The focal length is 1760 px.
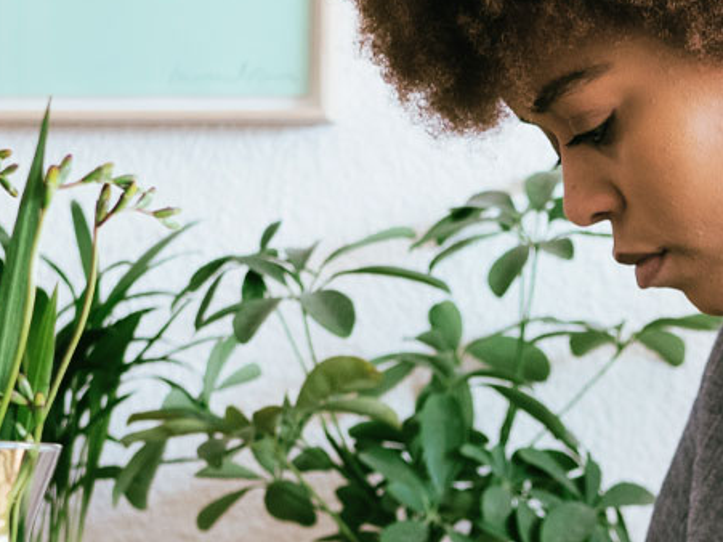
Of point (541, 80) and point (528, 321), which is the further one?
point (528, 321)

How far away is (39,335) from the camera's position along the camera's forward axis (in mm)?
618

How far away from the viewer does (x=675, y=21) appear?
32.1 inches

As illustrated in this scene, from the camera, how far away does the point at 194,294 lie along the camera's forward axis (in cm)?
143

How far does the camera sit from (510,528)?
1154 mm

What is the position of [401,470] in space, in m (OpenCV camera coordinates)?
(0.03, 0.13, 1.16)

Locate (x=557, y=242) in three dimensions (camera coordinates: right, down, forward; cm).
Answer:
(13, -2, 120)

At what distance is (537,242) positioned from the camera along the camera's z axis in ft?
4.00

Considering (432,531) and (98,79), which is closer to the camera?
(432,531)

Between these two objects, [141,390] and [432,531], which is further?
[141,390]

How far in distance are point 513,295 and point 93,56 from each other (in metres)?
0.39

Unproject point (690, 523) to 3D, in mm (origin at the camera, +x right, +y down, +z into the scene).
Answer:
(193, 148, 1023)

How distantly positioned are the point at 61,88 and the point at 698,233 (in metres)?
0.74

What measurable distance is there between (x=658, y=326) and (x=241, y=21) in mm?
423

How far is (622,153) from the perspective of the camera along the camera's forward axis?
0.83 meters

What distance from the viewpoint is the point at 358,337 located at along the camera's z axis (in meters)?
1.40

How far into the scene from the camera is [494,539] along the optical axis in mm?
1151

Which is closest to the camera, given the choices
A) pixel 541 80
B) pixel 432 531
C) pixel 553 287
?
pixel 541 80

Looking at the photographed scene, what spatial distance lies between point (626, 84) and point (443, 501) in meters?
0.40

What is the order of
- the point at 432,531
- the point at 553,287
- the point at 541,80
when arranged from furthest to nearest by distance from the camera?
the point at 553,287, the point at 432,531, the point at 541,80

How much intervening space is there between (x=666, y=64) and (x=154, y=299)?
2.18ft

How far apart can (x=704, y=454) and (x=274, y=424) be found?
0.95 feet

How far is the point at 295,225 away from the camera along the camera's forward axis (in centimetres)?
142
